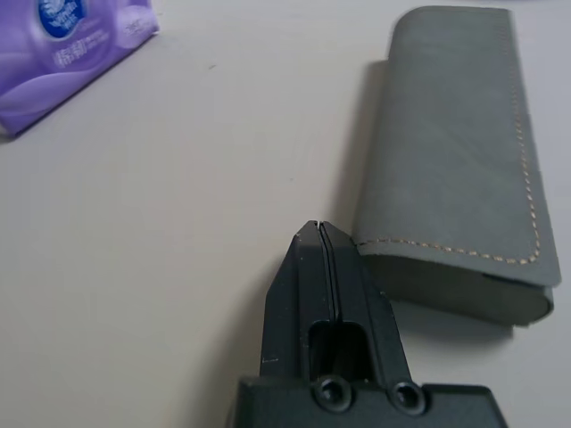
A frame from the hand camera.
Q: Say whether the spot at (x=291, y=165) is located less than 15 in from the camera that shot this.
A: Yes
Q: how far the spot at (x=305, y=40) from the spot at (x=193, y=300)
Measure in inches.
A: 7.3 in
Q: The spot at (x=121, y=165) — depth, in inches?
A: 6.8 in
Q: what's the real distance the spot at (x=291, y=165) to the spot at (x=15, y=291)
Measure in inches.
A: 4.9 in
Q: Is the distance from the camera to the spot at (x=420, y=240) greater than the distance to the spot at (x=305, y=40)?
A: No
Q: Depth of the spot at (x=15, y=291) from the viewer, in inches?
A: 5.4 in
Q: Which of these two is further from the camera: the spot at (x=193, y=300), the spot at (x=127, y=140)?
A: The spot at (x=127, y=140)
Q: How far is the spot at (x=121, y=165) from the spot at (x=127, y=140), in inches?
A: 0.7 in
